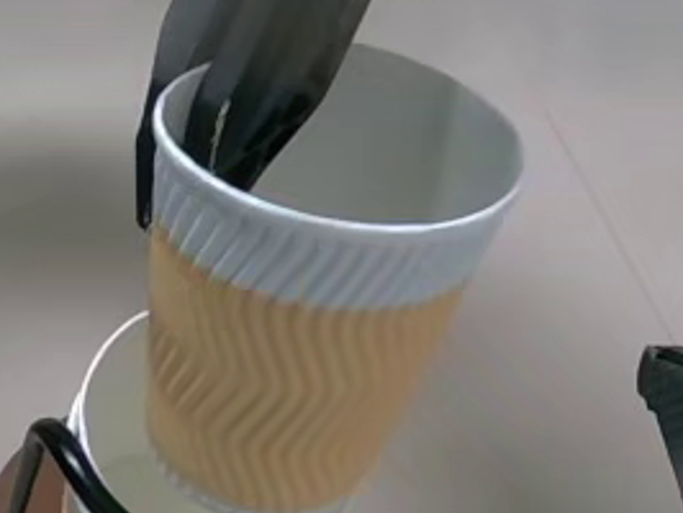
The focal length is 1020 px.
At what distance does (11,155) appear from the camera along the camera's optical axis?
1.309ft

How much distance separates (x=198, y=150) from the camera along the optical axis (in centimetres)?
19.4

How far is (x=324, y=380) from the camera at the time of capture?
0.196m

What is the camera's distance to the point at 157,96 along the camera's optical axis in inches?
7.76

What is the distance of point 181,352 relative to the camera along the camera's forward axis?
20.1 centimetres

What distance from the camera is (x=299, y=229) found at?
6.58 inches

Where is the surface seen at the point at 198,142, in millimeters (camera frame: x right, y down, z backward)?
(-27, -22, -194)

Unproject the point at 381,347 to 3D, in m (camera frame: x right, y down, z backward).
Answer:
(0.007, 0.017, -0.193)

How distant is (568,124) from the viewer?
21.03 inches

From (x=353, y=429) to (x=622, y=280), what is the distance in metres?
0.301

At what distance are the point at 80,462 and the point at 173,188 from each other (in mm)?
69

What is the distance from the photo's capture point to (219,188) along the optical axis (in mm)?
169

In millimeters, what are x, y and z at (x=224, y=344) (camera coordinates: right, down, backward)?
(-22, 17, -191)

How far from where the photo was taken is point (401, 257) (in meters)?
0.174
